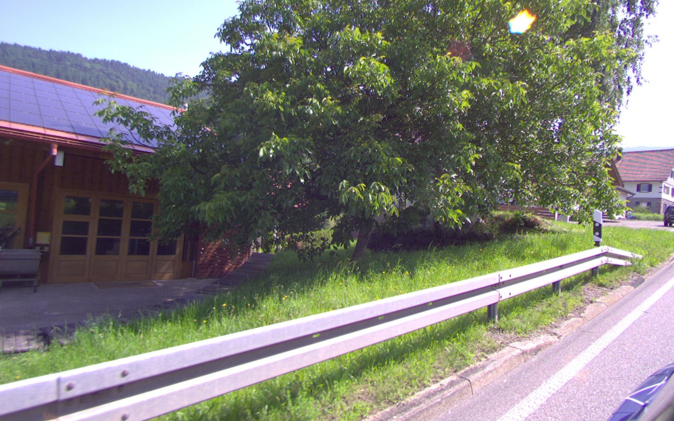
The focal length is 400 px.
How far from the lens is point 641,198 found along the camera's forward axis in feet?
223

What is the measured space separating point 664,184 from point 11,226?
269ft

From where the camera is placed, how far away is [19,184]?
1403 cm

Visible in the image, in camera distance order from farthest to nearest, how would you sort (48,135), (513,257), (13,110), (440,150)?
(13,110) > (48,135) > (513,257) > (440,150)

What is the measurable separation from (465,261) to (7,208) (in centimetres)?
1565

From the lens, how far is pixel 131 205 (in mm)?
16667

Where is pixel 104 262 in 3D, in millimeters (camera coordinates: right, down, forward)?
(-9598, 2062, 16059)

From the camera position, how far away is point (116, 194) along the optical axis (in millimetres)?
16259

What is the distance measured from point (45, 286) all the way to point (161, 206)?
8.03 meters

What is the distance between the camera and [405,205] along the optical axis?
27.0ft

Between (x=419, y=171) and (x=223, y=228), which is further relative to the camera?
(x=223, y=228)

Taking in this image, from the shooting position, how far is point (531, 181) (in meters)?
11.1

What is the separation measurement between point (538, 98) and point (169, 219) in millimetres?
9088

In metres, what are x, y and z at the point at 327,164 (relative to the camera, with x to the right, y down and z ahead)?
(-0.19, -0.85, 7.57)

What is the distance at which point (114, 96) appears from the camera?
8.12 meters

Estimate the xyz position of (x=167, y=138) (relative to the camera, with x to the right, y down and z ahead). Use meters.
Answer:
(-3.82, -1.57, 8.79)

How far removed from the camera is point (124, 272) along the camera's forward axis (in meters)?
16.6

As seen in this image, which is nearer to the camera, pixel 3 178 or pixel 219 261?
pixel 3 178

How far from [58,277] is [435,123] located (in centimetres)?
1497

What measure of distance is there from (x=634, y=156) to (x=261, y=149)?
8589cm

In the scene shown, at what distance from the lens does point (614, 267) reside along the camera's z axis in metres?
8.11

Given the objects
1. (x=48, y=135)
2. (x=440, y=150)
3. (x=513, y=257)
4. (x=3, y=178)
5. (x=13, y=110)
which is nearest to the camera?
(x=440, y=150)

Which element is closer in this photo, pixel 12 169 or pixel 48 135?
pixel 48 135
